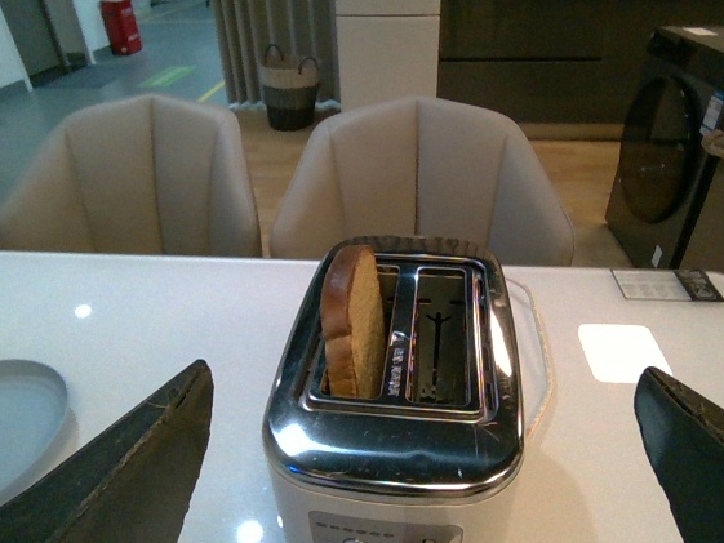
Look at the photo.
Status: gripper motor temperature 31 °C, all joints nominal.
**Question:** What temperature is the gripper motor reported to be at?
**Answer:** The gripper motor is reported to be at 31 °C.

**Question:** From where this photo was taken, how far away is the small card at (665, 284)? Measure in centimetres. Roughly is fine.
**Answer:** Approx. 71 cm

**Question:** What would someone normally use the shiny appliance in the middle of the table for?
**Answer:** It is normally used for browning slices of bread with heat.

**Question:** Give me the depth of the point at (58, 216). Measure in centimetres. Roughly is fine.
**Answer:** Approx. 95 cm

**Question:** From the point at (58, 216), how far is the bread at (354, 323)? Measure in centimetres. Roughly is fine.
**Answer:** Approx. 84 cm

**Question:** Of the bread at (354, 323) and the toaster at (399, 427), which has the smaller depth?
**Answer:** The toaster

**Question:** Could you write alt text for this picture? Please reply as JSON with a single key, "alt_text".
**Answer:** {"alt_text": "A shiny two-slot toaster with a slice of bread in its left slot, on a white table with beige chairs behind it."}

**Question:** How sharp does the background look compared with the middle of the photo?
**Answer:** Slightly softer and blurrier

